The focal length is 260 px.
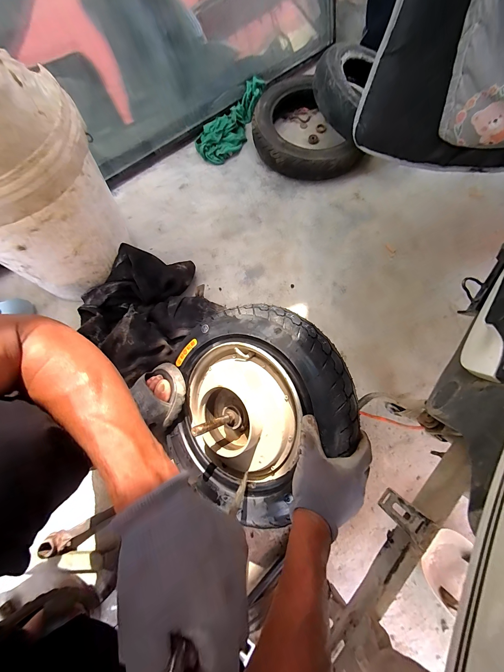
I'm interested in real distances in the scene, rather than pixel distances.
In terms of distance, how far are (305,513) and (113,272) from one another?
0.624 m

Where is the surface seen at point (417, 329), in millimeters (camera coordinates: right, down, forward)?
(426, -17, 659)

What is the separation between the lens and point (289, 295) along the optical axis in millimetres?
688

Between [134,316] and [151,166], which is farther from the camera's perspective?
[151,166]

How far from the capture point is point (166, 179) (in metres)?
0.805

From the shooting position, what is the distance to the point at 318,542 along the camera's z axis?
29.0 centimetres

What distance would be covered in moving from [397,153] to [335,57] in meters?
0.377

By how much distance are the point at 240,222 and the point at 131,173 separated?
378mm

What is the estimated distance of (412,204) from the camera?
2.536 ft

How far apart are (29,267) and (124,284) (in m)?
0.170

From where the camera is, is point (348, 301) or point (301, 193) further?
point (301, 193)

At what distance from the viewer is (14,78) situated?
1.475 feet

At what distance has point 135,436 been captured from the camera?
0.233 meters

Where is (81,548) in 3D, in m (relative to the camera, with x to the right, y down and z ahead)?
(-0.355, 0.445, 0.534)

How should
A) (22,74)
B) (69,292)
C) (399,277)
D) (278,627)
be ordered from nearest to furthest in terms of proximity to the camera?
(278,627) → (22,74) → (69,292) → (399,277)

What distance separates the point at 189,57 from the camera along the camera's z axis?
0.912 meters

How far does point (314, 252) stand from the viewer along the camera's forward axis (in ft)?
2.397

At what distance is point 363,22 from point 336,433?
1.431 m

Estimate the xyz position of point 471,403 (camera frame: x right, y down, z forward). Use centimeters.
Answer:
(25.2, 7.7, 29.3)

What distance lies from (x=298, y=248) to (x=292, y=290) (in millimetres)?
133

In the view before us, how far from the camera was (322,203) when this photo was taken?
77.1 cm

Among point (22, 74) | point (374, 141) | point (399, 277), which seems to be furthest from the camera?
point (399, 277)

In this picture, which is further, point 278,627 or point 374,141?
point 374,141
